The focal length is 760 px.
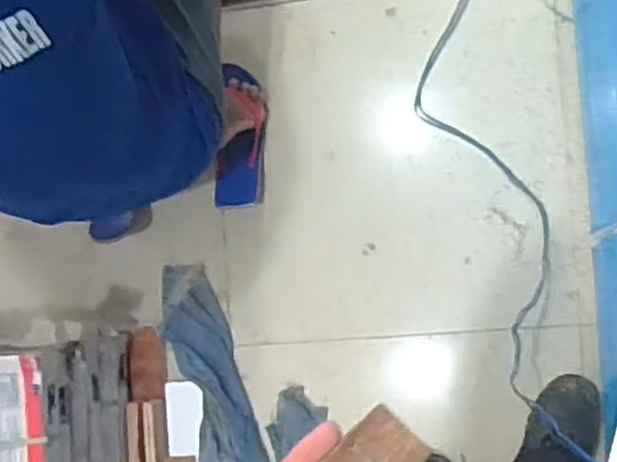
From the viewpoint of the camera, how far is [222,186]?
1.347m

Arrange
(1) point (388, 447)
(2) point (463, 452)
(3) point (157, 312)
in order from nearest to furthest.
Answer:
(1) point (388, 447) < (2) point (463, 452) < (3) point (157, 312)

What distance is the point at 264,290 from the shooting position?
1.361 metres

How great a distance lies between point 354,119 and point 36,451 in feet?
2.386

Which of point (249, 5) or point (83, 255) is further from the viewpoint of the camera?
point (83, 255)

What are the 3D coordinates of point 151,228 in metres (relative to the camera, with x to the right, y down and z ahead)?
(-0.276, -0.003, 1.369)

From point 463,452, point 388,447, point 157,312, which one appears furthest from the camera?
point 157,312

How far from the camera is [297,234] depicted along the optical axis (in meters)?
1.352

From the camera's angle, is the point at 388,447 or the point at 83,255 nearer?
the point at 388,447

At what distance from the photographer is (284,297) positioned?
135.4 centimetres

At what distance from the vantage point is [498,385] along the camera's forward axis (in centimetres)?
123.2

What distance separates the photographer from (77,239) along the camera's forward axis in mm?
1461

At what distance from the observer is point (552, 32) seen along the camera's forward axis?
4.124 feet

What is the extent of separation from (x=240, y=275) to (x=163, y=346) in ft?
0.605

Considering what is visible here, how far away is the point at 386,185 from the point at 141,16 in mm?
541

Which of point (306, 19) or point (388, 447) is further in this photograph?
point (306, 19)

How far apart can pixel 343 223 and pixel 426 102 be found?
9.88 inches

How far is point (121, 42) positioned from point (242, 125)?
440 mm

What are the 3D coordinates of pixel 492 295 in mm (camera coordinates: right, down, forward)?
(307, 108, 1250)

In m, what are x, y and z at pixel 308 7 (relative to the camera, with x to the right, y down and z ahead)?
(0.002, -0.385, 1.344)

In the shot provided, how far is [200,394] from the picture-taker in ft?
4.378

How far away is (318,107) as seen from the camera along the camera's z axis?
4.423 ft

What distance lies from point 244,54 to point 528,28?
0.484 metres
